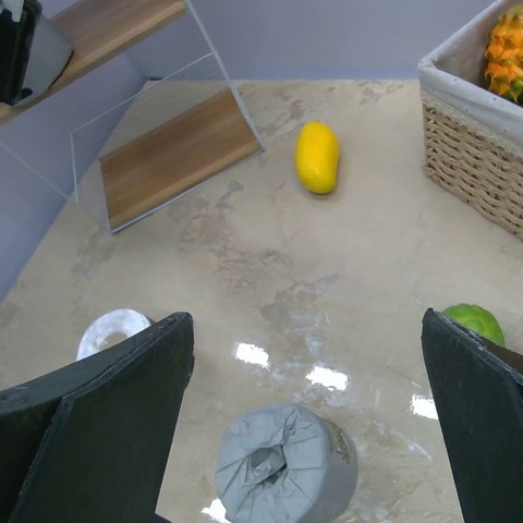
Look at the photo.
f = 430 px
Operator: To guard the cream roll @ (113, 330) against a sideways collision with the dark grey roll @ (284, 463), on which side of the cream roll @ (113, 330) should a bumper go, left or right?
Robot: Right.
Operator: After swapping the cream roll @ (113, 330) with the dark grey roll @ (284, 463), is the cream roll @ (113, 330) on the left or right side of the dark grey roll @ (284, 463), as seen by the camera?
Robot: Right.
